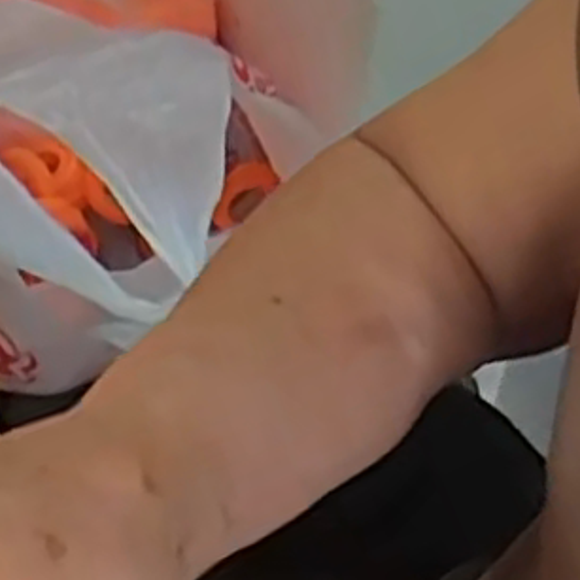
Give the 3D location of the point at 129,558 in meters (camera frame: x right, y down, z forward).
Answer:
(-0.027, 0.044, 0.199)

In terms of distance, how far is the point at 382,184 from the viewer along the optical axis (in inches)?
13.75

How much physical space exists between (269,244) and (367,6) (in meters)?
0.647

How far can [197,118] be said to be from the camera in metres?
0.617

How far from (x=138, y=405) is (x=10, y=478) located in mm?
39

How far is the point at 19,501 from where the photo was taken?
0.194 metres

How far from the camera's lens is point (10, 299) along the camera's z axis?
609mm

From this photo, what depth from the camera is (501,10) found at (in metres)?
0.687

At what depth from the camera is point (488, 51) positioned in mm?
352

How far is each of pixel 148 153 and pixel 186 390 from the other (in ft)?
1.209

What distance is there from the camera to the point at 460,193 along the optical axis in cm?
33.8

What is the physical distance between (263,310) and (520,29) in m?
0.121

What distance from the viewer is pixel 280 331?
0.950 feet

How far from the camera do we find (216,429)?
9.61 inches

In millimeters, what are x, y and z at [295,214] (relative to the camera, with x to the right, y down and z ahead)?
(2, -22, 335)

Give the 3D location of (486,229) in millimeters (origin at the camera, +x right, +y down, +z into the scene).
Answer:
(55, -17, 335)
